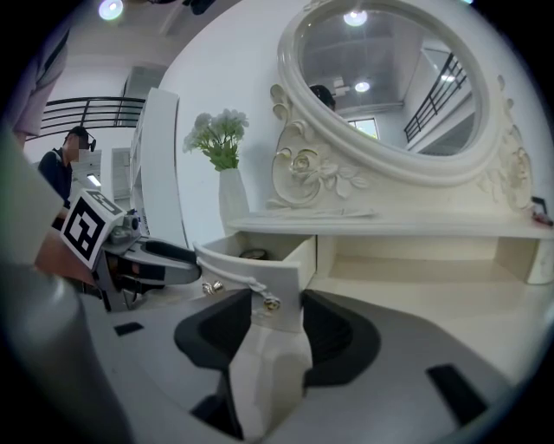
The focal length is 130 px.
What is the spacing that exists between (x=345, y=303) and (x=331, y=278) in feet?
0.462

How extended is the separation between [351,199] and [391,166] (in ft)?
0.300

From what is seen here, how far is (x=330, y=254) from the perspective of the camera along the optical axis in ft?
0.639

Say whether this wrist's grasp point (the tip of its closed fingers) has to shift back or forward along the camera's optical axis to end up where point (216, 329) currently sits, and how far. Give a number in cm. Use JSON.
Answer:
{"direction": "back", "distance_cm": 5.1}

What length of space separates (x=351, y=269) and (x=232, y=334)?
0.693 ft

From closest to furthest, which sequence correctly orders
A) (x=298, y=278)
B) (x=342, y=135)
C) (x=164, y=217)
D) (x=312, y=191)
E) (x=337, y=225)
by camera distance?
1. (x=298, y=278)
2. (x=337, y=225)
3. (x=342, y=135)
4. (x=312, y=191)
5. (x=164, y=217)

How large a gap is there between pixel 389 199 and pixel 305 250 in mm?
189

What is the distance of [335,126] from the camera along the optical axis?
0.641 ft

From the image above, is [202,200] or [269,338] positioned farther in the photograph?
[202,200]

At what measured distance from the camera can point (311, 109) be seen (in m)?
0.209

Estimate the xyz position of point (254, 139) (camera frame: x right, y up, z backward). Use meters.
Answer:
(-0.076, 0.261, -0.365)

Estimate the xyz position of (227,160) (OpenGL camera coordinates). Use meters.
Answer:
(-0.118, 0.142, -0.274)

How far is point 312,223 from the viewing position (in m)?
0.150

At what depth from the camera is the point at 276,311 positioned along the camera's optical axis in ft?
0.336

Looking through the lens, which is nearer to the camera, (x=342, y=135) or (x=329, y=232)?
(x=329, y=232)

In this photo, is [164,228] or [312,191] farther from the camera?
[164,228]

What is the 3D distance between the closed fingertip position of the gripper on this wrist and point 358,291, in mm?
134

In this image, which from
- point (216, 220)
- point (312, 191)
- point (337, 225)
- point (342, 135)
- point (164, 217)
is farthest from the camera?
point (164, 217)

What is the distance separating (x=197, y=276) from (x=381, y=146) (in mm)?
334

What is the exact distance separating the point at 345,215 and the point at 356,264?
0.119 metres

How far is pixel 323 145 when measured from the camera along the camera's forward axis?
0.751ft

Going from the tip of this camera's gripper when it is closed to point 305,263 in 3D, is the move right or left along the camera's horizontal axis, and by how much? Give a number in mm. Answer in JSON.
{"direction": "right", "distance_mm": 36}

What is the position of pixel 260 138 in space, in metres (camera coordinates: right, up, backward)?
(-0.055, 0.254, -0.353)

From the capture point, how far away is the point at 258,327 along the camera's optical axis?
0.100 metres

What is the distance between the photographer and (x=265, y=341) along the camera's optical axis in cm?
9.8

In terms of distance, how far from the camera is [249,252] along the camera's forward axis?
0.230 metres

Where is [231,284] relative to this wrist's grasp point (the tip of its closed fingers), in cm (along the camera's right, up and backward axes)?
(-3.6, -0.4, -0.4)
